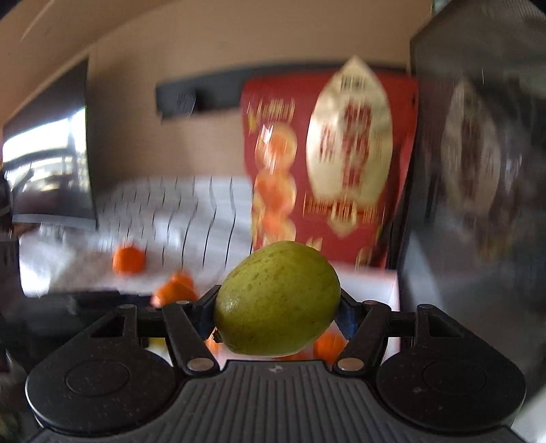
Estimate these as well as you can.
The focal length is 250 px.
In terms of distance from the camera, does the green guava at pixel (x=276, y=298) exceed the spot at (x=455, y=280)?
=> nope
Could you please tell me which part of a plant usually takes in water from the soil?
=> The roots.
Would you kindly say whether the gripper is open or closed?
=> The gripper is closed around an object, with its fingers held apart by it.
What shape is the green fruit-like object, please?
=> It is a rounded, slightly oval shape.
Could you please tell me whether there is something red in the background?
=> Yes, there is.
Estimate the true distance between the spot at pixel (x=128, y=260) and the green guava at pixel (x=276, y=298). (in cm) Roughly is fine. Number only.
=> 47
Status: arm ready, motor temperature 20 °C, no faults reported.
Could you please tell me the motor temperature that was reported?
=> The reported motor temperature is 20 °C.
